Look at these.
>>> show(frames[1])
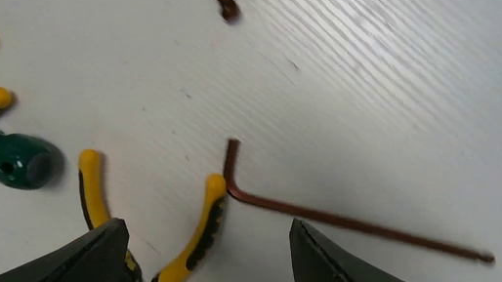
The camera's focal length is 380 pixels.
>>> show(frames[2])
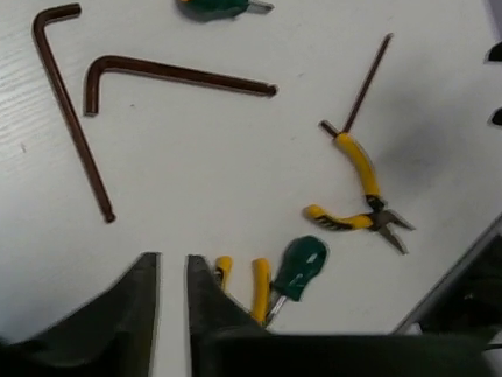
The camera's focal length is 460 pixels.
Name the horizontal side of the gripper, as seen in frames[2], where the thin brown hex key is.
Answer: Left
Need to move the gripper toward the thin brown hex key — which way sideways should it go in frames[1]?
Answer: Right
